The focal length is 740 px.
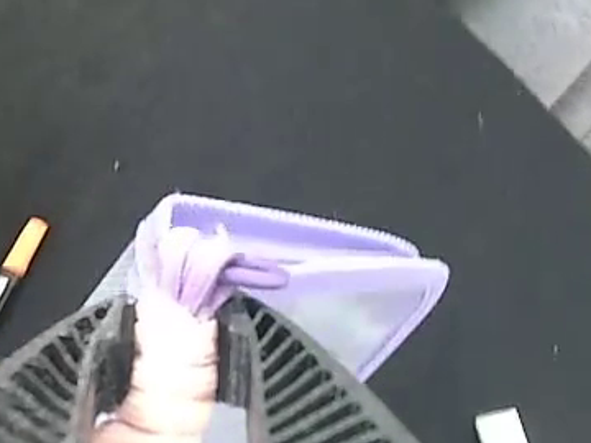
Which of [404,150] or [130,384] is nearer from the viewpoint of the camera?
[130,384]

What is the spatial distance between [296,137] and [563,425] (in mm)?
197

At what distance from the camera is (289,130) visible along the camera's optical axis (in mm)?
381

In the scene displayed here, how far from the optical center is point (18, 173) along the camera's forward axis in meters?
0.331

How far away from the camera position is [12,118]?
0.337 meters

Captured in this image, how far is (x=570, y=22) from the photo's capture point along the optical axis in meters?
0.497

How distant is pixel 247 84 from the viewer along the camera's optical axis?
38.1 centimetres

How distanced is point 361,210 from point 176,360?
257 mm

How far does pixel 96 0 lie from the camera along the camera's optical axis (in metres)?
0.368

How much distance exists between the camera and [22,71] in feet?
1.130

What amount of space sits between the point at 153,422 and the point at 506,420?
0.273 meters

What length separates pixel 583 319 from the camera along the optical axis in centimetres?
40.3

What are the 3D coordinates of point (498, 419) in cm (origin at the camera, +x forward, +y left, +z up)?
(36.7, -9.6, -9.5)

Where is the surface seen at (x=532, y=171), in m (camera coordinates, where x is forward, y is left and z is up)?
(0.419, -0.130, 0.028)

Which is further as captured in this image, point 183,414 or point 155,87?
point 155,87

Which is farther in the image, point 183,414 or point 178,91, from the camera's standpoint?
point 178,91

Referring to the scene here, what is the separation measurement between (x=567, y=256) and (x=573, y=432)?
90mm

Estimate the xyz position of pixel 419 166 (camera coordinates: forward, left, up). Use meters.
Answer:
(0.398, -0.066, 0.029)

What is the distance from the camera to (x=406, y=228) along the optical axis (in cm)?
38.6

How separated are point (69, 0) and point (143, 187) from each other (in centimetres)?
10.5

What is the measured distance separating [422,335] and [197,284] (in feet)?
0.853
